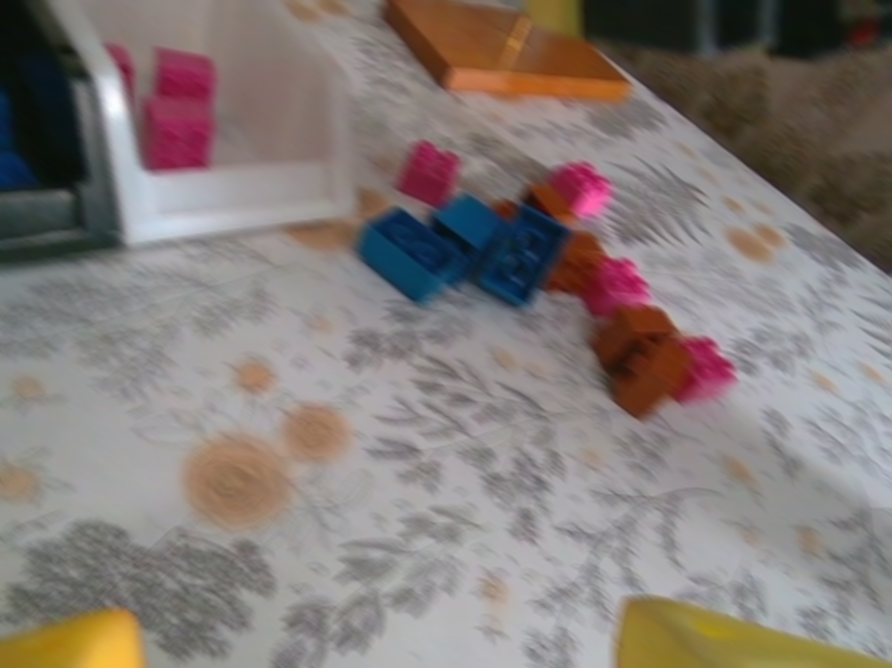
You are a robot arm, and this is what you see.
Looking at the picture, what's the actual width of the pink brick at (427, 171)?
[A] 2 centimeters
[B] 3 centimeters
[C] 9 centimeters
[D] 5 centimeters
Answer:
[B]
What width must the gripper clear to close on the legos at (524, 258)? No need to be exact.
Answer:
3 centimeters
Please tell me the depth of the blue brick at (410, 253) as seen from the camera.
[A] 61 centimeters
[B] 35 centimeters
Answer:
[B]
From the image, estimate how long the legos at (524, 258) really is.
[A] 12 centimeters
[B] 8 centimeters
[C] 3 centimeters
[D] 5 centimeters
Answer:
[D]
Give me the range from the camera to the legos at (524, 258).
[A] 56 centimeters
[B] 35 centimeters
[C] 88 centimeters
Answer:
[B]
